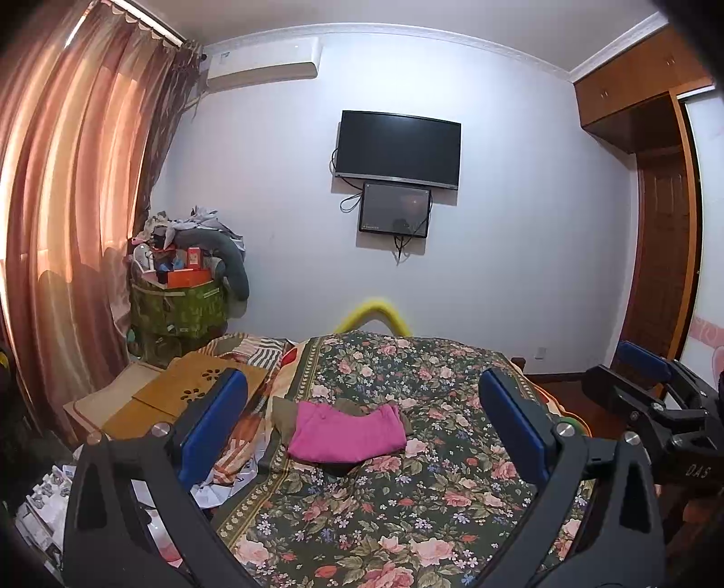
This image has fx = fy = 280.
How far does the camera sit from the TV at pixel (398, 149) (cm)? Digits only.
147
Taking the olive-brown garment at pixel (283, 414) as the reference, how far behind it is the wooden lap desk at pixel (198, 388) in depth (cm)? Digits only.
10
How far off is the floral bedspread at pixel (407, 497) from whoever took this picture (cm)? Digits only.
35
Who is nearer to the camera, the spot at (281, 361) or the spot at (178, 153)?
spot at (281, 361)
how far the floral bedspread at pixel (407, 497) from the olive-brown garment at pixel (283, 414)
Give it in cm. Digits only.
36
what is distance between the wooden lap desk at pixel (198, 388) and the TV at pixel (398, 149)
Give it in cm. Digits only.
153
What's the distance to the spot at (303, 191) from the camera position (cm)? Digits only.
162
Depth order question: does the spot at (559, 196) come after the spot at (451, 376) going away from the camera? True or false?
true
